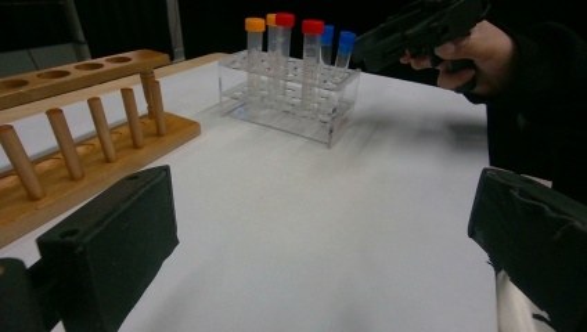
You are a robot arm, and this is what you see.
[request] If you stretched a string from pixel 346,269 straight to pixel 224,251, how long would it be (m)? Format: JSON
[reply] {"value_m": 0.086}
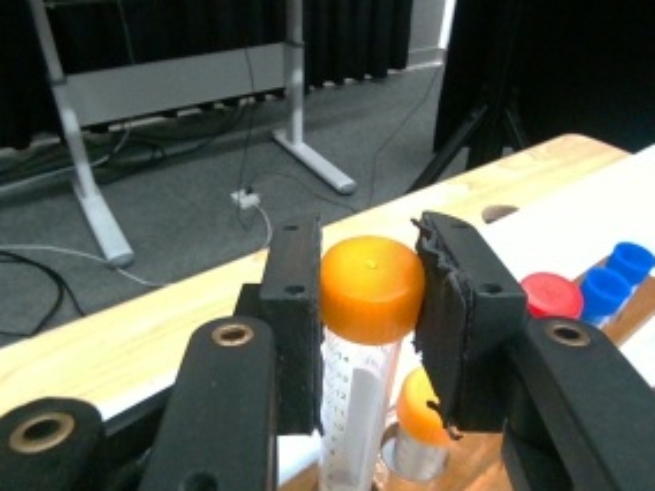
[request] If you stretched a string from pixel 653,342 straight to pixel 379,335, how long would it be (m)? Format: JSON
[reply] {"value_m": 0.322}
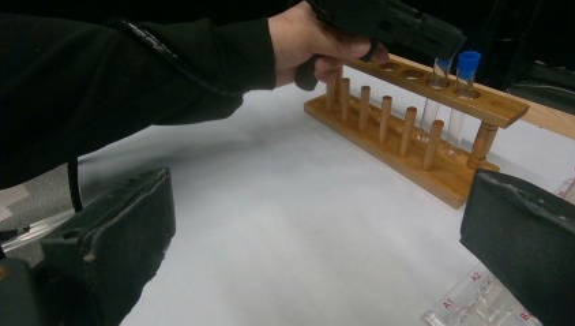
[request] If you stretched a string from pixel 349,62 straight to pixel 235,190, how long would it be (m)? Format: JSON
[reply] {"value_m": 0.203}
